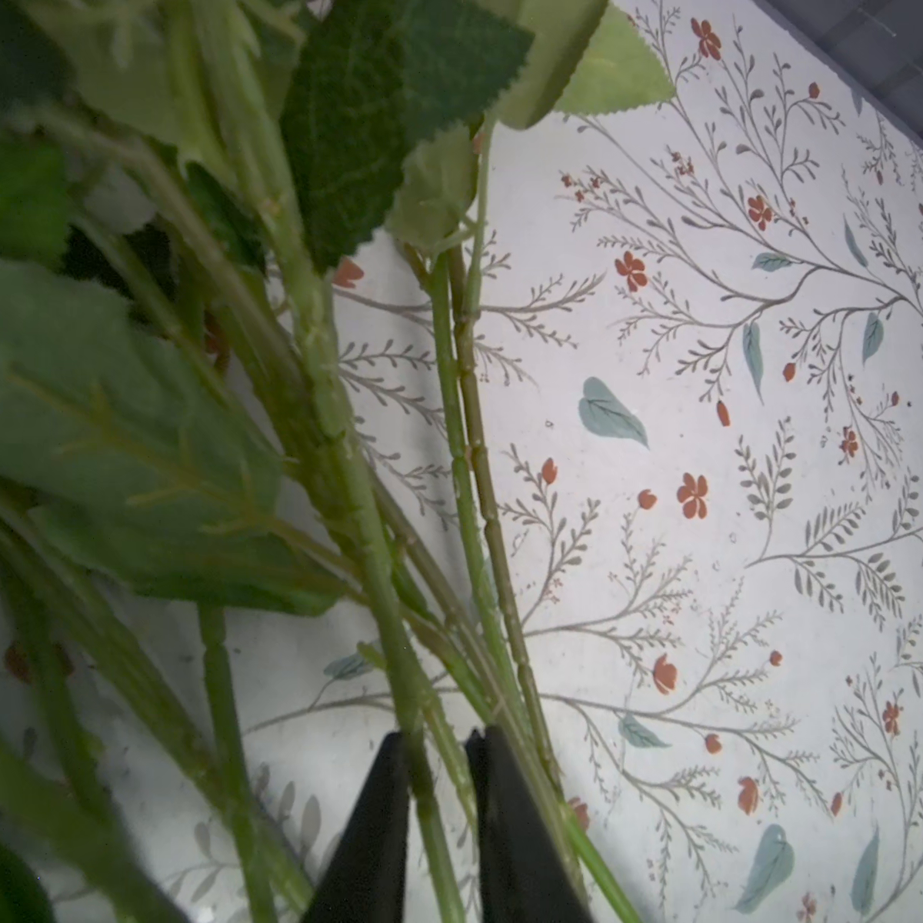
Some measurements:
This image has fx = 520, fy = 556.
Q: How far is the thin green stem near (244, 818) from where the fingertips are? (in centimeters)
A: 5.0 centimeters.
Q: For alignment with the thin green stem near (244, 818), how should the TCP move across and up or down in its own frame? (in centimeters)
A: Left 4.2 centimeters / down 2.7 centimeters.
